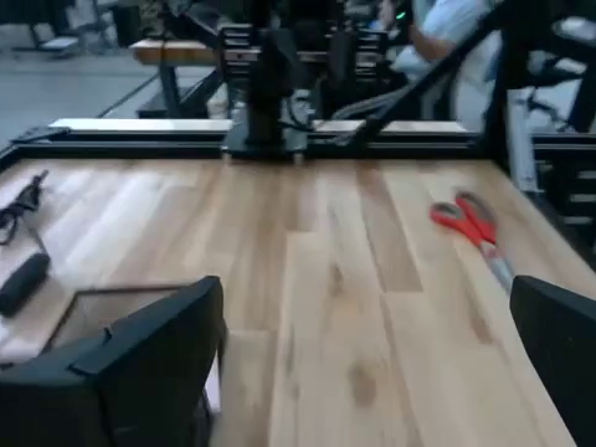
[request] how far ahead of the gripper tips is the scissors at (465,216) along its axis
A rough figure will do.
[reply] 368 mm.
